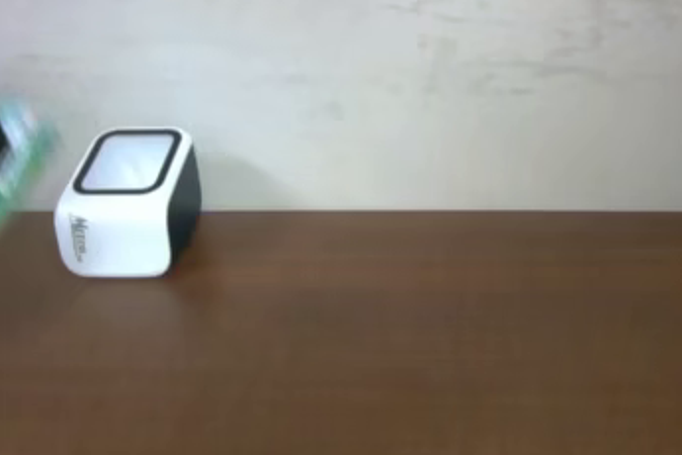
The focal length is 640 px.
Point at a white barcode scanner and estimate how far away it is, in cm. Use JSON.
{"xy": [129, 206], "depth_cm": 49.4}
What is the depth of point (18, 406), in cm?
38.0
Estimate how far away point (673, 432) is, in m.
0.354
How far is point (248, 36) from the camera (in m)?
0.558
